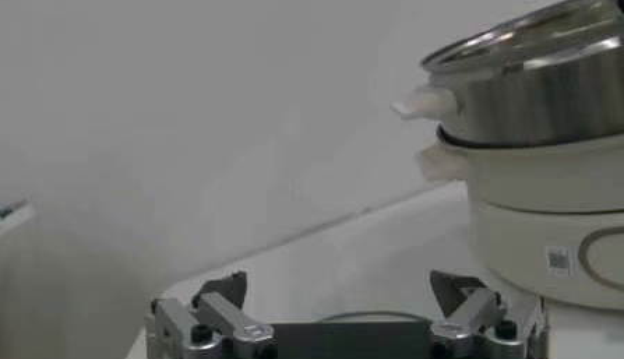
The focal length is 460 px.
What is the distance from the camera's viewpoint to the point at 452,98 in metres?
0.379

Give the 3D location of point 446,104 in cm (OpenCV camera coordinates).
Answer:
(11.2, -6.3, 38.2)

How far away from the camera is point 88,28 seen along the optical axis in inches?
26.22

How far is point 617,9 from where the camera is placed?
18.87 inches

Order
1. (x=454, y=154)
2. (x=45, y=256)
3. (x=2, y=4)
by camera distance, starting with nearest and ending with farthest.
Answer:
1. (x=454, y=154)
2. (x=2, y=4)
3. (x=45, y=256)

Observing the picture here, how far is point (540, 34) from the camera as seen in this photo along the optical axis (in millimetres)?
515

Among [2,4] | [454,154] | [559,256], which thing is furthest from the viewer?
[2,4]

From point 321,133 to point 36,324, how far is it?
1.919 feet

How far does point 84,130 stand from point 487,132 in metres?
0.598

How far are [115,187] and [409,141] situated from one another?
471 mm

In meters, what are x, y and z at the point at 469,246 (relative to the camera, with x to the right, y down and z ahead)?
(0.182, 0.077, 0.528)

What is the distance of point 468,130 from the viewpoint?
1.257 ft

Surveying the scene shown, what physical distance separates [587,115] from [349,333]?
233 mm

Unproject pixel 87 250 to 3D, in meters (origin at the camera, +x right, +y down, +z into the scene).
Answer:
(-0.368, 0.116, 0.753)

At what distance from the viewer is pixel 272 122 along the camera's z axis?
0.706m

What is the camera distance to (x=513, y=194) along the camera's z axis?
1.214 ft

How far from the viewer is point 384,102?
0.703 m

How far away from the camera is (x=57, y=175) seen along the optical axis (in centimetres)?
72.0

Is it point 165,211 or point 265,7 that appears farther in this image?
point 165,211

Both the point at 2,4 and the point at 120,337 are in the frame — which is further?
the point at 120,337

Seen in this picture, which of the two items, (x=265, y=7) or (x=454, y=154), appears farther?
(x=265, y=7)

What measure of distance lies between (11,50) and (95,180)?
0.223 meters

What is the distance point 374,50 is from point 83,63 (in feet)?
1.427
